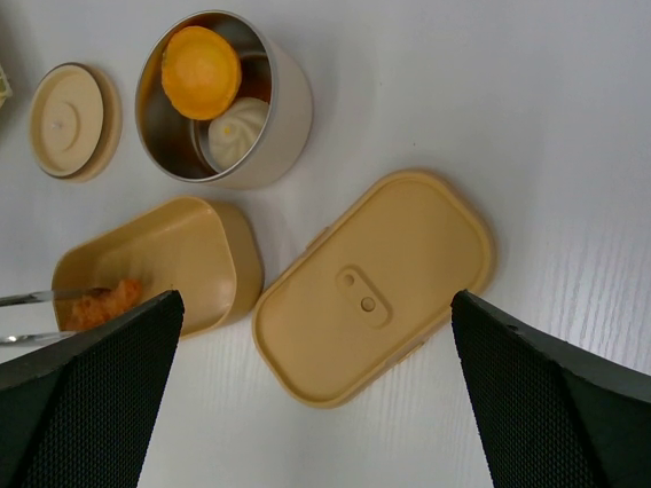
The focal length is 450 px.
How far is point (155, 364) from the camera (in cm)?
12.4
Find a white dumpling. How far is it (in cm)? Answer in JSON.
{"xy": [235, 131], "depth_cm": 31.1}
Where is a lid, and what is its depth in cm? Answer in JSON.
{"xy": [373, 285], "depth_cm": 30.7}
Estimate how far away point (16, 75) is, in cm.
47.1
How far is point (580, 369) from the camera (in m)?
0.08
